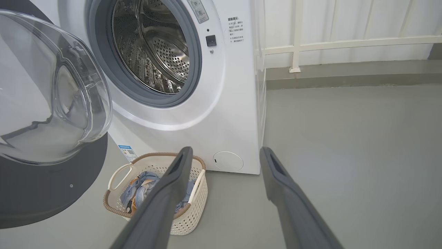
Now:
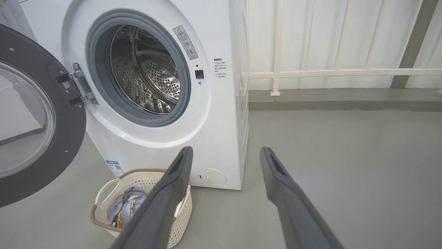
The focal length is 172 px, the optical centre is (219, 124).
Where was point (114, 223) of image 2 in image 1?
[129, 208]
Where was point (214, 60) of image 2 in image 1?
[229, 20]
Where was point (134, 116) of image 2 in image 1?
[142, 96]
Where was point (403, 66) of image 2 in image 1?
out of view
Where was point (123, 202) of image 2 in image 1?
[136, 187]
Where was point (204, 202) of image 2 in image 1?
[220, 187]
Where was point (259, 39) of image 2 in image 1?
[277, 8]
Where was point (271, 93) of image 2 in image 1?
[290, 70]
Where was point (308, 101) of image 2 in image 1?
[333, 77]
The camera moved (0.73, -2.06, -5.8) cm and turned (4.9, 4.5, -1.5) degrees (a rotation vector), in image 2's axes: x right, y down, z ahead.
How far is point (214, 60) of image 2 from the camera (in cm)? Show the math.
In image 1: (229, 20)
Lens distortion: small
With the camera's turn undone = (229, 20) rotated by (-4.9, -4.5, 1.5) degrees = (218, 39)
Disparity in y = 39 − 60 = -21 px
Pixels from centre = 39 − 124 = -85 px
Depth = (focal length × move down − pixels from centre × move ahead) ÷ disparity = (172 × (-2.06) − (-85) × (-5.8)) ÷ (-21) = (-354.32 − 493) ÷ (-21) = -847.32 ÷ (-21) = 40.3 cm
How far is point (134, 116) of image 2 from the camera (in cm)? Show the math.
In image 1: (142, 96)
Lens distortion: small
With the camera's turn undone = (142, 96) rotated by (-4.9, -4.5, 1.5) degrees = (127, 108)
Disparity in y = 108 − 116 = -8 px, too small to triangulate
Depth by eye ≈ 56.1 cm
